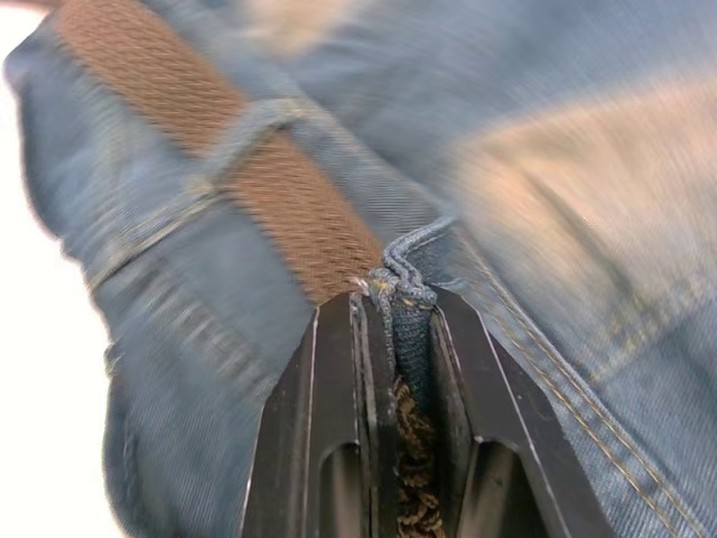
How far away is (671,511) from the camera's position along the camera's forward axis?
9.1 centimetres

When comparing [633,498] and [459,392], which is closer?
[459,392]

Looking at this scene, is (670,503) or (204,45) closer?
(670,503)

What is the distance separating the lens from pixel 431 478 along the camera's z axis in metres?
0.072

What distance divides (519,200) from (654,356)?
49 mm

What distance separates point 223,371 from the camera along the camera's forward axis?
0.111 meters

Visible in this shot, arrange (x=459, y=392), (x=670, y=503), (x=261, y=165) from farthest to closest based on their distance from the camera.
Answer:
(x=261, y=165)
(x=670, y=503)
(x=459, y=392)

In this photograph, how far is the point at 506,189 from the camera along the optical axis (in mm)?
114

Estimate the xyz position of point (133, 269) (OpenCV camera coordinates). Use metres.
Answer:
(-0.066, 0.001, 0.127)

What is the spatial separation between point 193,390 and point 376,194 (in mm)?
71

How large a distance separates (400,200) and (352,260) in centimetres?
2.2

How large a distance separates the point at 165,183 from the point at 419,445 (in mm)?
109

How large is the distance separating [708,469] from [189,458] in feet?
0.387

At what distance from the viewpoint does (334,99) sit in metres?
0.136

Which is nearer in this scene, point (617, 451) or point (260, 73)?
point (617, 451)

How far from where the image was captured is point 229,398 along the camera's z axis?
108 millimetres

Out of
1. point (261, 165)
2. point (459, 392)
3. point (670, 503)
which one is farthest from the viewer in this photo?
point (261, 165)

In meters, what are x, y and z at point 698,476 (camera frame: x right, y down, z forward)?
(0.073, 0.046, 0.093)

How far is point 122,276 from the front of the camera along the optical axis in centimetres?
12.8

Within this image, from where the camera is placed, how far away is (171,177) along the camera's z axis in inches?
5.34

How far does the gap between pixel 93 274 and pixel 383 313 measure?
98 millimetres

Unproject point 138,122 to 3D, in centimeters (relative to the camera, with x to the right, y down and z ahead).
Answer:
(-7.4, -4.7, 14.5)

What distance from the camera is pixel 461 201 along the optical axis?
4.55 inches
